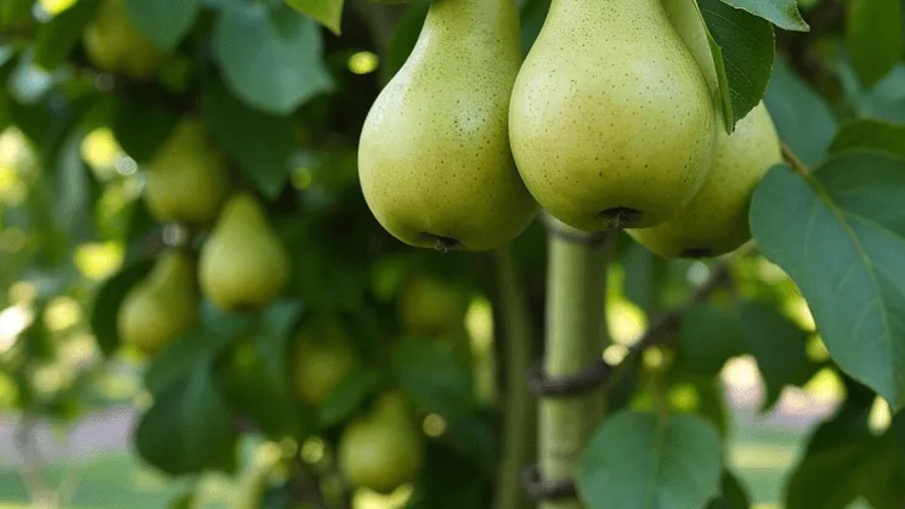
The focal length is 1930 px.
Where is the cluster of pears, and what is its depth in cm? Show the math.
Pixel: (564, 114)
Edges: (362, 129), (762, 107)
Size in the image = sqrt((762 - 362)^2 + (129 - 107)^2) = 401 px
Physical size: about 12.9 cm
Distance from the camera = focal length * physical size / size in the image = 1930 * 12.9 / 401 = 62.1 cm
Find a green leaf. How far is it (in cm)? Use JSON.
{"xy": [880, 263], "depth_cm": 73.3}
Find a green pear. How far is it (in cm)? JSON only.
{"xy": [611, 96], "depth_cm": 59.1}
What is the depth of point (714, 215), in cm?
68.3
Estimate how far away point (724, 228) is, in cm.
69.0
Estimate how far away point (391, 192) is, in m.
0.624
